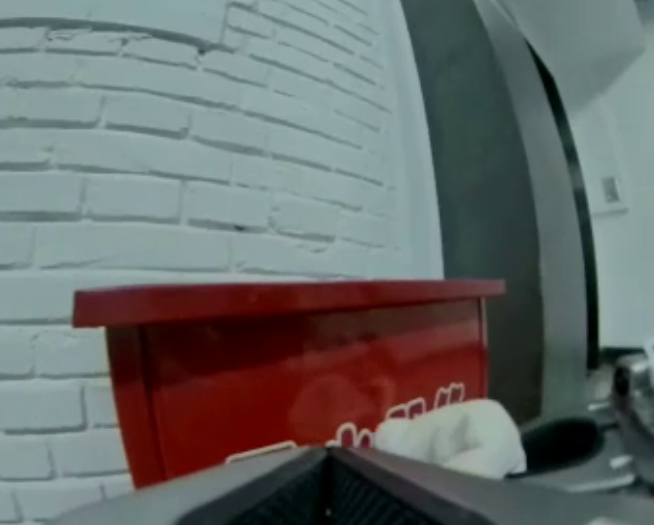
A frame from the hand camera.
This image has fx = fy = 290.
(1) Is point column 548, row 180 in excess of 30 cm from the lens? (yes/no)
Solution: Yes
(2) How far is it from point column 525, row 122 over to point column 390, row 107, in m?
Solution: 0.285 m
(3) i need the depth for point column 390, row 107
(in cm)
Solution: 63.0 cm
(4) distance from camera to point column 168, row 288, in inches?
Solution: 4.8 in
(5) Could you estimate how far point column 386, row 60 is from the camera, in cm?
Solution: 65.8 cm
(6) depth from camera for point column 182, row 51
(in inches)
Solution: 15.2 in
